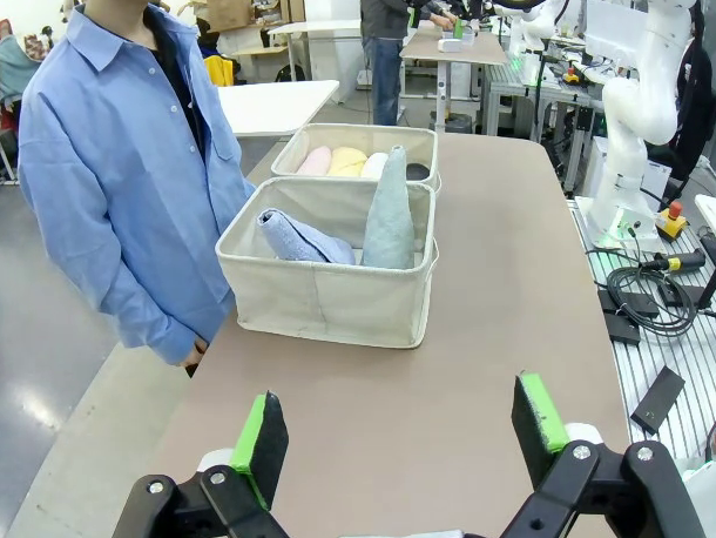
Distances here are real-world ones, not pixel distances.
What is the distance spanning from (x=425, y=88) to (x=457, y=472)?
4635mm

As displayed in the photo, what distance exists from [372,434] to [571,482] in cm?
43.4

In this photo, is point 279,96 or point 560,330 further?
point 279,96

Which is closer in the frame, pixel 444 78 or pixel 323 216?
pixel 323 216

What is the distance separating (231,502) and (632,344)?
875mm

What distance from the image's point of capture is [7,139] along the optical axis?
318.2 cm

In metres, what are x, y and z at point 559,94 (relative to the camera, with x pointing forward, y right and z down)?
(2.104, 1.149, -0.995)

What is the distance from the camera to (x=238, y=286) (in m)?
0.57

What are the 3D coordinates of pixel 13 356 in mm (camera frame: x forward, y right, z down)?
(1710, -1845, 464)

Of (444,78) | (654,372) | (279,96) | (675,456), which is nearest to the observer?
(675,456)

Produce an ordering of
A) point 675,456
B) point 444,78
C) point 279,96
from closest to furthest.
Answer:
point 675,456
point 279,96
point 444,78

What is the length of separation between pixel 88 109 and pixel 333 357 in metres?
0.52

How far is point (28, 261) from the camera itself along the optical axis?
2.36m

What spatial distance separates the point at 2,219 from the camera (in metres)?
2.85

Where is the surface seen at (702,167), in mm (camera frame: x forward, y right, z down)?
(3025, 3293, -978)

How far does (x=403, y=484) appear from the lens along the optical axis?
1.428 ft

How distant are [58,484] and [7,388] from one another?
2.387 ft

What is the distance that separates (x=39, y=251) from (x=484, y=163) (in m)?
2.97

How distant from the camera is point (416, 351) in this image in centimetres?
57.9

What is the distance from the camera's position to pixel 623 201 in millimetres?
918

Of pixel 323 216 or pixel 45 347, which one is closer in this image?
pixel 323 216

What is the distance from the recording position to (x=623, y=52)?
6.094ft

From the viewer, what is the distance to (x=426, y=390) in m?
0.53
